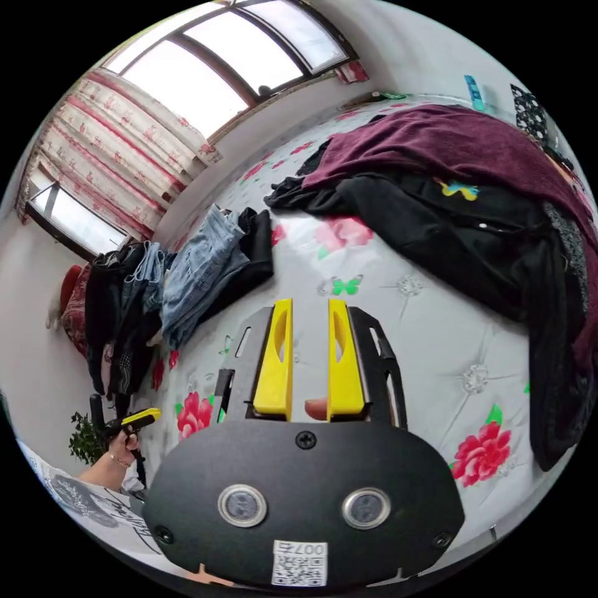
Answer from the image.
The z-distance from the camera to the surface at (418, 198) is 229 mm.
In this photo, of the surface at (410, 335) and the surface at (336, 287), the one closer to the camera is the surface at (410, 335).
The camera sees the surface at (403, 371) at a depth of 183 mm.
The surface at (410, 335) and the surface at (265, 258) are 319 mm apart.
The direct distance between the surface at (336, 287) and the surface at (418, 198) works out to 219 mm.
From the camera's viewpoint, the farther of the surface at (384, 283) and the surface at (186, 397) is the surface at (186, 397).
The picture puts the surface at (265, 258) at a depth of 378 mm.
